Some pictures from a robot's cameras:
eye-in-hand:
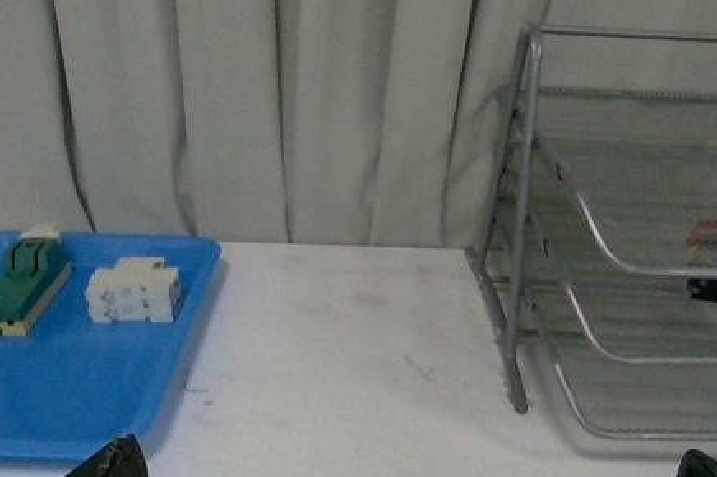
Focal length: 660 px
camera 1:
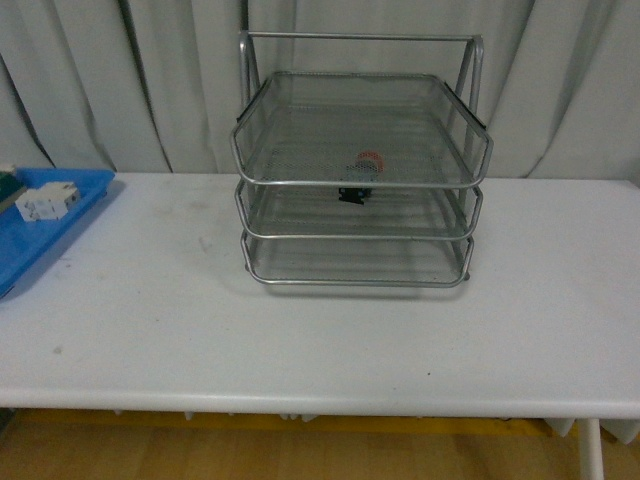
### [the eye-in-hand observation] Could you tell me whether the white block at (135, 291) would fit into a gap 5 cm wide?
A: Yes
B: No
B

